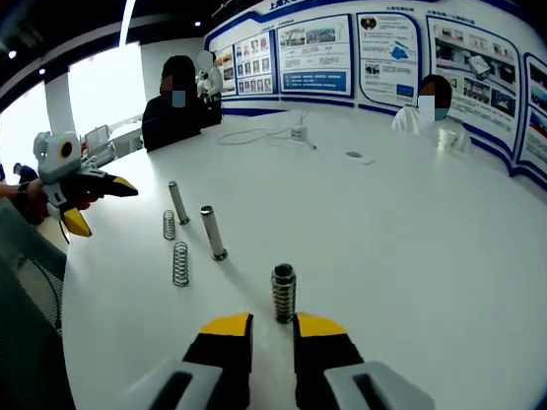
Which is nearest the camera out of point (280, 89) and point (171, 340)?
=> point (171, 340)
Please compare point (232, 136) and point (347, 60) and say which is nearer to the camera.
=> point (232, 136)
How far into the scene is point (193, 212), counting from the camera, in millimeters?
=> 279
